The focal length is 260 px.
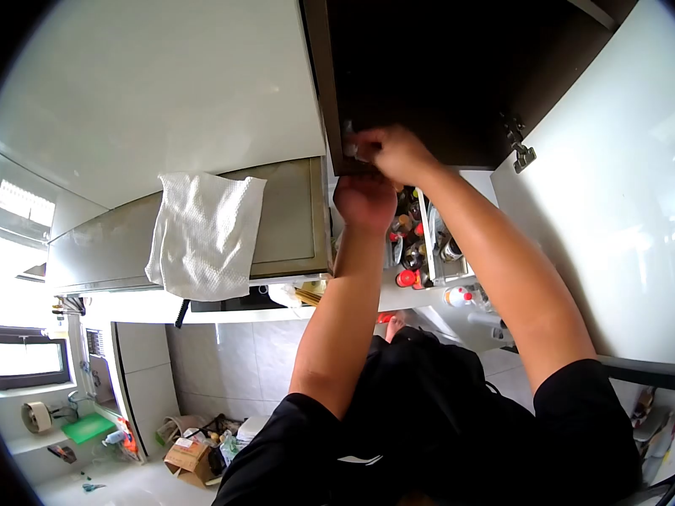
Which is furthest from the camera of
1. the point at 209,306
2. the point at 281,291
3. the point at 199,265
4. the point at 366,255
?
the point at 209,306

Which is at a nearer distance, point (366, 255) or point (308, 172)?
point (308, 172)

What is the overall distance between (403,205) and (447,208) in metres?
0.625

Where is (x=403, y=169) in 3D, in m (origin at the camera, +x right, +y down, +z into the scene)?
(0.088, -0.115, 0.331)

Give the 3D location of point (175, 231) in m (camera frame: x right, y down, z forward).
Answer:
(-0.244, -0.033, 0.331)

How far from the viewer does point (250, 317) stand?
1.185 meters

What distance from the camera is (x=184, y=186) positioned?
1.081ft

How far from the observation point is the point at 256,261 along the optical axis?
1.054ft

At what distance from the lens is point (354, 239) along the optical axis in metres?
0.384

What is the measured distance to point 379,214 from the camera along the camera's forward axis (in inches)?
15.70

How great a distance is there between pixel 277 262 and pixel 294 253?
0.025 meters

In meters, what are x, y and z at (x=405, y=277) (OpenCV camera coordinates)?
(0.260, 0.095, 0.970)

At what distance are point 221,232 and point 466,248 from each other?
32.8 centimetres

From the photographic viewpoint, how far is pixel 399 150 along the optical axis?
0.323m

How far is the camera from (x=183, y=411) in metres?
1.507

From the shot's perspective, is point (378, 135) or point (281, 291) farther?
point (281, 291)

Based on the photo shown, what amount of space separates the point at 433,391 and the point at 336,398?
0.428ft

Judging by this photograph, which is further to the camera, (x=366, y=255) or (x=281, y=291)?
(x=281, y=291)

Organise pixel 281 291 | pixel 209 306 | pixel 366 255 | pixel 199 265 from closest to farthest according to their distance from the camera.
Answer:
pixel 199 265, pixel 366 255, pixel 281 291, pixel 209 306

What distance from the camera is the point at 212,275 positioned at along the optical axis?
1.029 feet

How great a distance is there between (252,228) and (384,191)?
22.8cm

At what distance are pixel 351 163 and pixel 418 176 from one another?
5.15 inches

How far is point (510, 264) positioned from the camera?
26.0 centimetres
